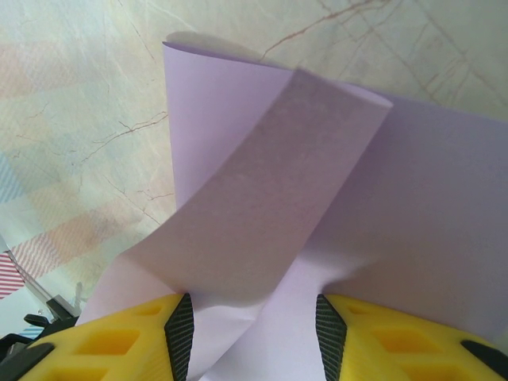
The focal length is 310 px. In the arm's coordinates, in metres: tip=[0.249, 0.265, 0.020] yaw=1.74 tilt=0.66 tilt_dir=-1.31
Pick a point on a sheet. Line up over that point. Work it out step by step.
Sheet: pixel (413, 207)
Going straight down, the gripper lands at: (263, 299)
Error right in the image ≈ 0.031 m
Error up in the image ≈ 0.041 m
Image right, in the arm's axes = (cos(yaw), sin(yaw)) = (cos(1.74), sin(1.74)) = (-0.168, 0.986)
Image up, in the arm's axes = (-sin(yaw), cos(yaw)) = (-0.986, -0.168)
Move = error right * image right + error up * image up = 0.031 * (-0.168, 0.986) + 0.041 * (-0.986, -0.168) = (-0.046, 0.024) m
Target = tip + move = (0.249, 0.265) + (-0.046, 0.024) = (0.203, 0.289) m
Length of the move = sqrt((-0.046)^2 + 0.024^2) = 0.052 m
Lined up before the move (within 0.02 m)? 0.052 >= 0.02, so no
